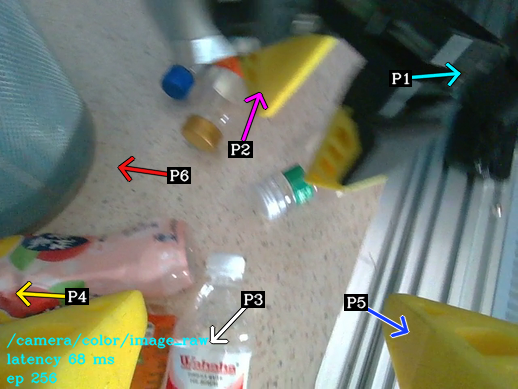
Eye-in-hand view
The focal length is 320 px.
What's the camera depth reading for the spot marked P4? 22.6 centimetres
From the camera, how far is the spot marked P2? 18.3 centimetres
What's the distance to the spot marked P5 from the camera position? 8.0 centimetres
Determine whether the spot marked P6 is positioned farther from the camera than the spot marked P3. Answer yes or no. Yes
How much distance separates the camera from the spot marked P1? 11.2 centimetres
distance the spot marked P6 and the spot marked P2 20.9 centimetres
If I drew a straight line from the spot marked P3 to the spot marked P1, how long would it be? 21.5 centimetres
